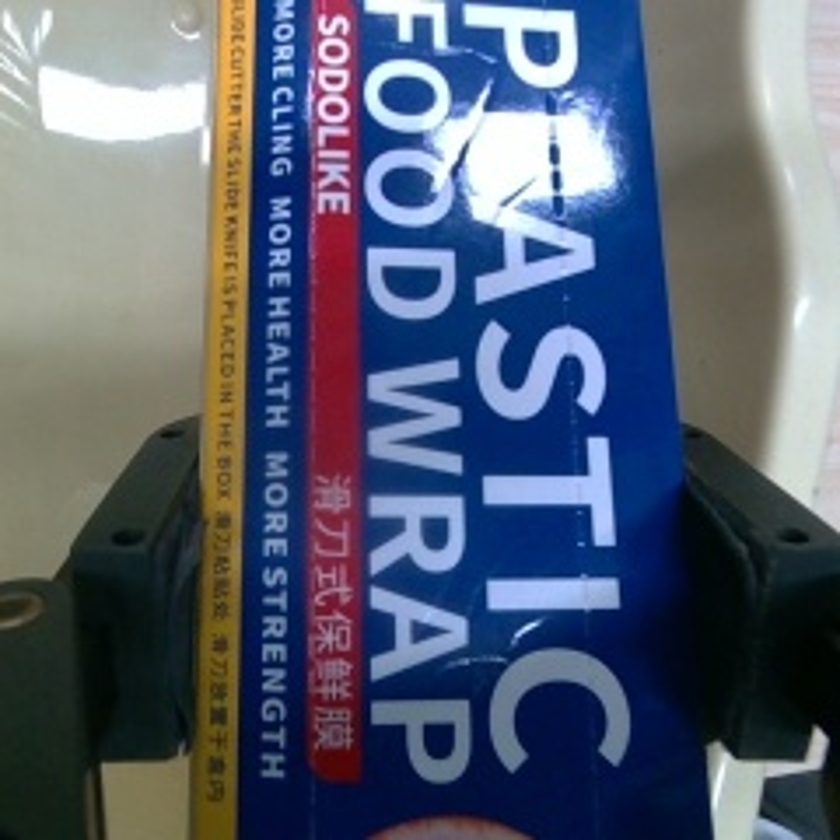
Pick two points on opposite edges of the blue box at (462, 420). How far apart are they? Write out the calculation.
True size ~ 5.3 cm
Edges: (201, 420), (677, 420)
Apparent size = 677 - 201 = 476 px
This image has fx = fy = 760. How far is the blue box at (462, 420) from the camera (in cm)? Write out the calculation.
Distance from the camera = focal length * true size / apparent size = 760 * 5.3 / 476 = 8.5 cm
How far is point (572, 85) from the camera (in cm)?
9.0
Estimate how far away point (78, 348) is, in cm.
22.4
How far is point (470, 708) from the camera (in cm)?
7.8
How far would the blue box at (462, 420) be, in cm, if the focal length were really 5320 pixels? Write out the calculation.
Distance from the camera = focal length * true size / apparent size = 5320 * 5.3 / 476 = 59.2 cm
